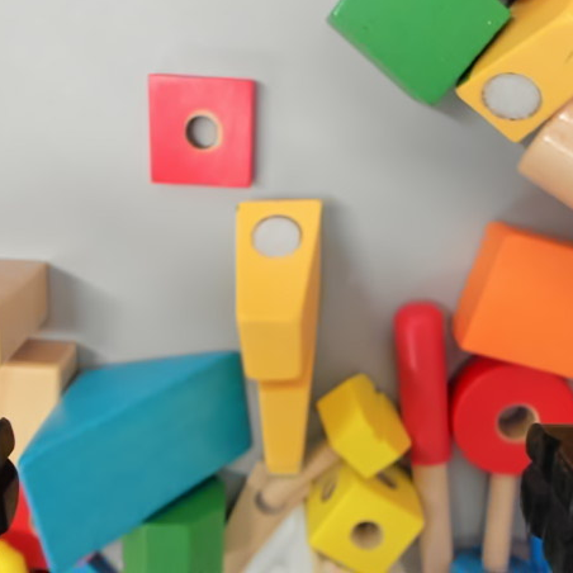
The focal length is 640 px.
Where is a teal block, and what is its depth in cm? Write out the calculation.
Pixel: (141, 430)
Opposite edges: (85, 373), (171, 501)
Apparent span = sqrt((171 - 85)**2 + (501 - 373)**2) = 154 px
Physical span ~ 5.7 cm
Depth = focal length * physical span / apparent span = 640 * 5.7 / 154 = 23.7 cm
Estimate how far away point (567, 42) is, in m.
0.165
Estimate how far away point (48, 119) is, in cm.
22.4
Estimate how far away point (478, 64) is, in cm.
19.1
